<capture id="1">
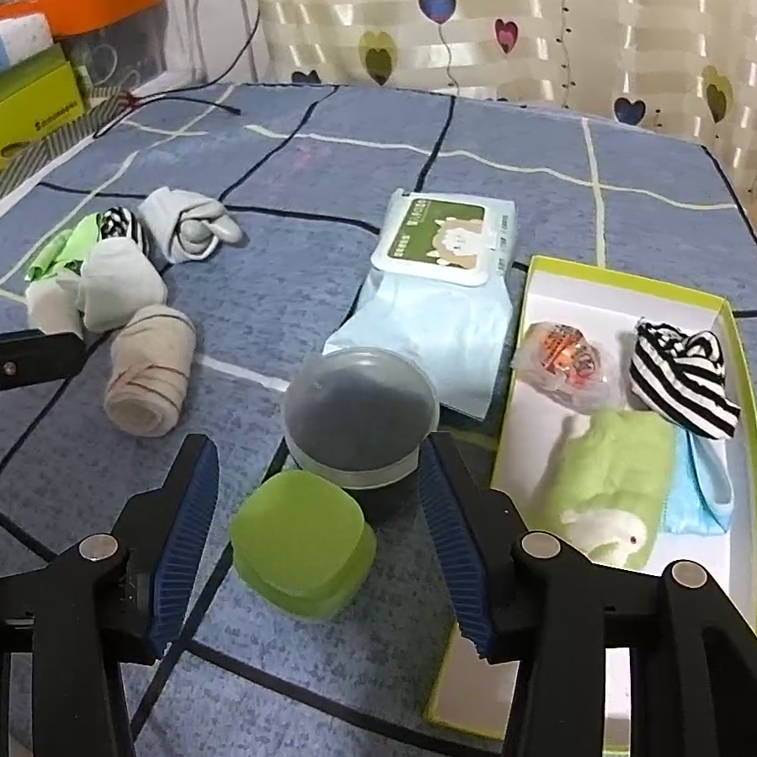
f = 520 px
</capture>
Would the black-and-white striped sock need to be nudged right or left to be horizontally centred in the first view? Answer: Left
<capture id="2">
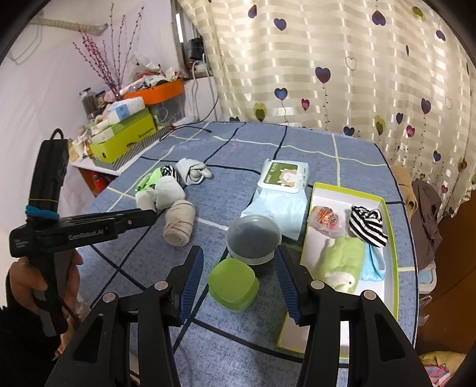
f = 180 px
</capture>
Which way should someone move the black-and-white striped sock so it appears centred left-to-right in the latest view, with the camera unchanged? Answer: Left
